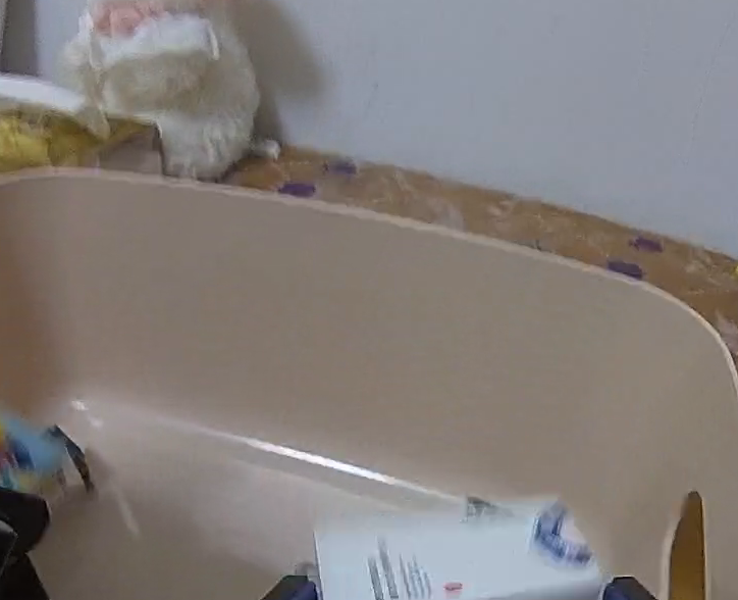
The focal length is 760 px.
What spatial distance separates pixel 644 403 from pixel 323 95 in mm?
443

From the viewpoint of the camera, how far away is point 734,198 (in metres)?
0.533

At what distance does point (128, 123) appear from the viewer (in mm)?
495

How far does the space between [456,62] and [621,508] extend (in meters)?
0.402

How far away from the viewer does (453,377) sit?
0.285 metres

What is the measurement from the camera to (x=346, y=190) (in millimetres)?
579

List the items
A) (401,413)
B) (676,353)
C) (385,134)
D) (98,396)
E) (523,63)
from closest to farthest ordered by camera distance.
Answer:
1. (676,353)
2. (401,413)
3. (98,396)
4. (523,63)
5. (385,134)

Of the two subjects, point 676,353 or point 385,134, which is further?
point 385,134

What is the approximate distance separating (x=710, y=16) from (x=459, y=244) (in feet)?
1.157

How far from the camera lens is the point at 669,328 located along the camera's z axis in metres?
0.241

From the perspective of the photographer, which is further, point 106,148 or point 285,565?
point 106,148

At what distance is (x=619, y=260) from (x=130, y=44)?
14.96 inches

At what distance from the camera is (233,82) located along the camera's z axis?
0.564 meters

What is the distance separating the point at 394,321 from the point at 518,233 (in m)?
0.280

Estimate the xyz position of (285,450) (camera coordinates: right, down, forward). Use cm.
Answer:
(-3.6, 6.4, 32.3)

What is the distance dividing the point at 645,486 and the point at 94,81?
1.536 ft

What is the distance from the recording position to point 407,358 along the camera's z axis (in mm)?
288

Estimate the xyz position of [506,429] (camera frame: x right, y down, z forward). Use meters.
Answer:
(0.052, 0.049, 0.286)

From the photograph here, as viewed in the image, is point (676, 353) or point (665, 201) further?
point (665, 201)

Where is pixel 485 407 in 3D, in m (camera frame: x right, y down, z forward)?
(0.044, 0.041, 0.286)

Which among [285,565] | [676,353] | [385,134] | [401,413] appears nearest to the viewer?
[676,353]

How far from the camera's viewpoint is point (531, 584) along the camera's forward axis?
132 millimetres

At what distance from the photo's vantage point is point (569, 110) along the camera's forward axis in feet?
1.814
